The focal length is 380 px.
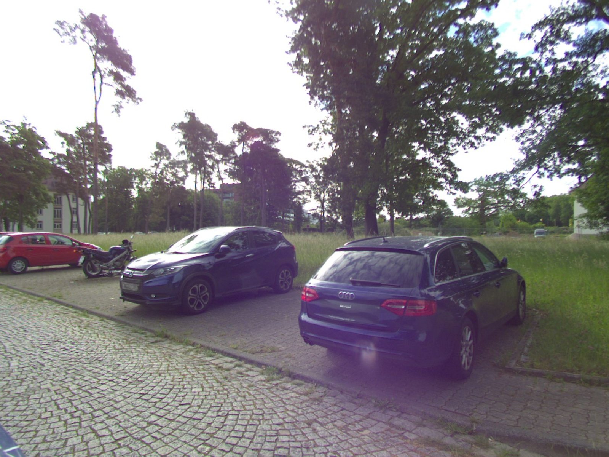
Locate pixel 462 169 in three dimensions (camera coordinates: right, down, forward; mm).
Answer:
(11767, -4290, 29186)

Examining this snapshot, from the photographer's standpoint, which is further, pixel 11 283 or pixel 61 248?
pixel 61 248

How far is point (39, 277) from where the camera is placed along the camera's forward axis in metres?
12.5

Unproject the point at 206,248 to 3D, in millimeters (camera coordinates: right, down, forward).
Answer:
(-2297, 454, 8779)

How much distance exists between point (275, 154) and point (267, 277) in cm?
5691

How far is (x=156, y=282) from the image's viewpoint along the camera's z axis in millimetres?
6368

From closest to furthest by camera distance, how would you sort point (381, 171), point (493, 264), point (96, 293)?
point (493, 264)
point (96, 293)
point (381, 171)

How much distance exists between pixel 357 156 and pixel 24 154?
5878 cm

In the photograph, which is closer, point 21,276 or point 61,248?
point 21,276

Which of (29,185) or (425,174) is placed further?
(29,185)

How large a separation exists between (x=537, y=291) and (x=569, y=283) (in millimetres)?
716

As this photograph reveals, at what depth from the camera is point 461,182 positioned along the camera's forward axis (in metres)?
29.1

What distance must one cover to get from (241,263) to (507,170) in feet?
59.5

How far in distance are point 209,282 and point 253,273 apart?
3.82 ft

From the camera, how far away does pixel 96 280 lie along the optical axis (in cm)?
1137

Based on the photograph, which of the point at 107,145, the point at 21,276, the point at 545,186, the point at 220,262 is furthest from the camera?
the point at 107,145

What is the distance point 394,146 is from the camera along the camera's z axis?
1171 inches

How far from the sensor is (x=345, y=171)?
25.7 m

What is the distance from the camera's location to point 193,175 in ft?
213

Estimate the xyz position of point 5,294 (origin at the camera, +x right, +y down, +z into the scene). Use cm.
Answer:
(-760, 162, 920)

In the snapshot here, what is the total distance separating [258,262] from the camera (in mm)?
8146

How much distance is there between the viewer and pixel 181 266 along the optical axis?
6.63 m

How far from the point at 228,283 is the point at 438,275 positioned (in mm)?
4623
